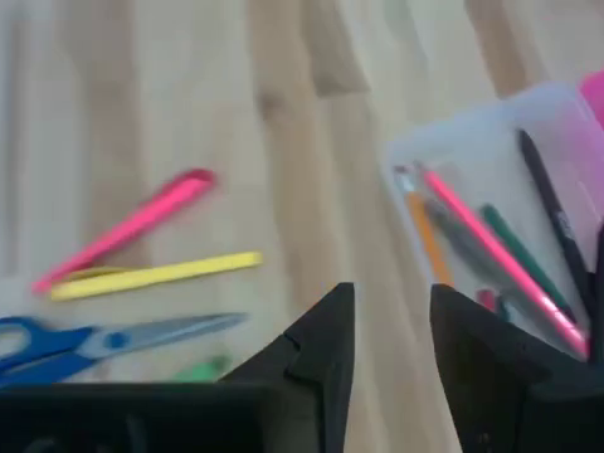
fingertips → the pink pen seen at [193, 183] (inches): 8
distance, fingertips to the green pen seen at [492, 218] (inches): 7
L/R of the orange pencil seen at [413, 200] w.r.t. gripper: right
the orange pencil seen at [413, 200] distance to camera (inches): 11
